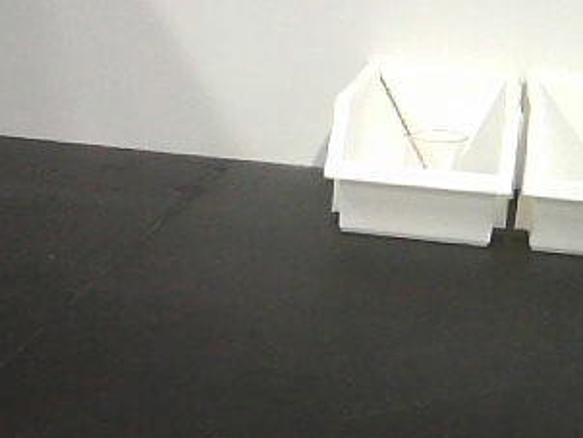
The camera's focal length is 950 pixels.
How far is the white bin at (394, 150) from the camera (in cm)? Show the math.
True size ≈ 15.2 cm
Edge pixels: (329, 143), (513, 163)
Apparent size = √((513 - 329)² + (163 - 143)²) = 185 px
Depth = focal length · true size / apparent size = 950 · 15.2 / 185 = 78.1 cm
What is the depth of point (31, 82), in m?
1.03
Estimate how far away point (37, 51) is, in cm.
102.0
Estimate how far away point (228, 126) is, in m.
1.02
